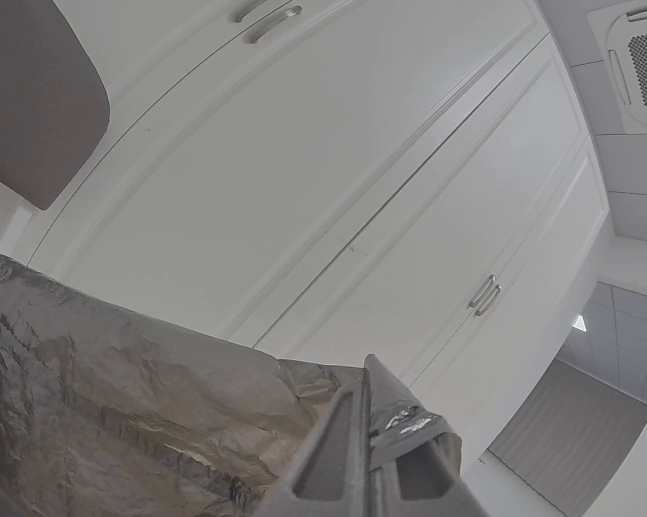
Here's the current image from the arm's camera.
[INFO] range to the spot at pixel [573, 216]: 75.6 cm
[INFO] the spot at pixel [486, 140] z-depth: 57.4 cm
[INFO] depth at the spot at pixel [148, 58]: 36.3 cm
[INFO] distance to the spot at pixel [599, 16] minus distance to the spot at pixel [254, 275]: 31.2 cm
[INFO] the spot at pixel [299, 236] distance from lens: 51.0 cm
